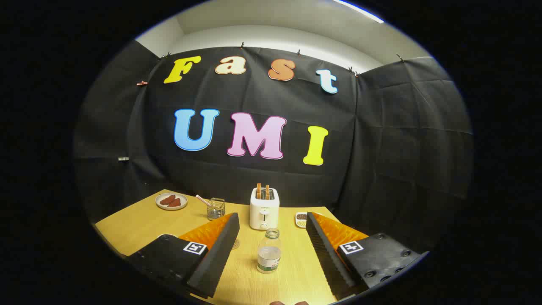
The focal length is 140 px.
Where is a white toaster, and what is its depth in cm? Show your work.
Pixel: (264, 207)
Endpoints: (249, 206), (279, 208)
Size in pixels = sqrt((279 - 249)**2 + (208 - 206)**2) = 30 px
Real size ~ 11.5 cm
Depth = focal length * real size / size in pixels = 140 * 11.5 / 30 = 53.7 cm
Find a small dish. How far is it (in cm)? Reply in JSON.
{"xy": [301, 219], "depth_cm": 62.0}
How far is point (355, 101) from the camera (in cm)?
94.5
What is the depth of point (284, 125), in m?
0.853
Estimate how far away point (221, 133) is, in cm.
78.9
